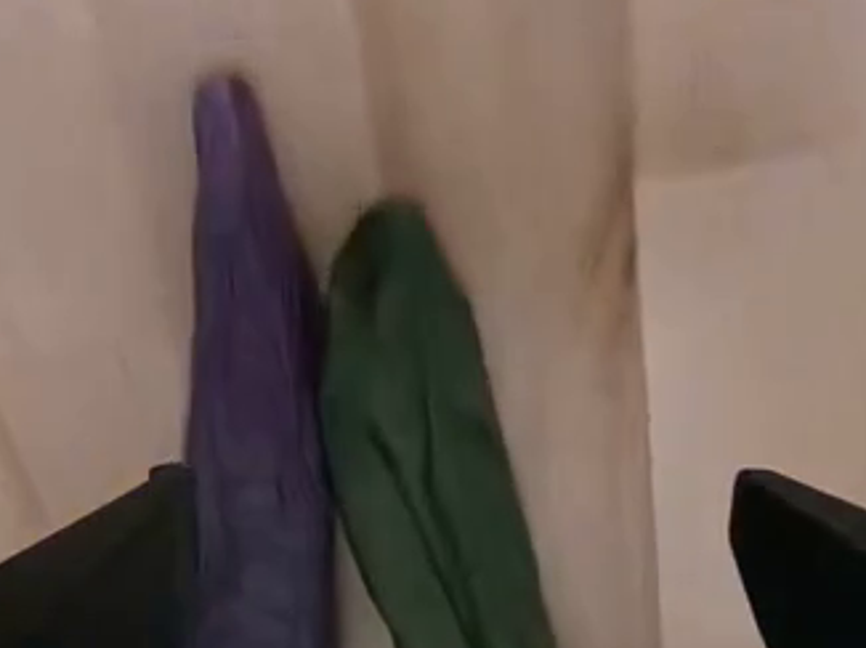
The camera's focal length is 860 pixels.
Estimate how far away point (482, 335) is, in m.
0.173
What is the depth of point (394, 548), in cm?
16.8
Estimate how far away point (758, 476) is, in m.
0.103
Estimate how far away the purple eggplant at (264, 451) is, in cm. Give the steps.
Physical span ≈ 2.5 cm
Edge pixels: (186, 449), (321, 453)
Span in pixels = √((321 − 186)² + (453 − 449)²) = 135 px
Distance from the camera = focal length × physical span ÷ span in pixels = 860 × 2.5 ÷ 135 = 15.9 cm
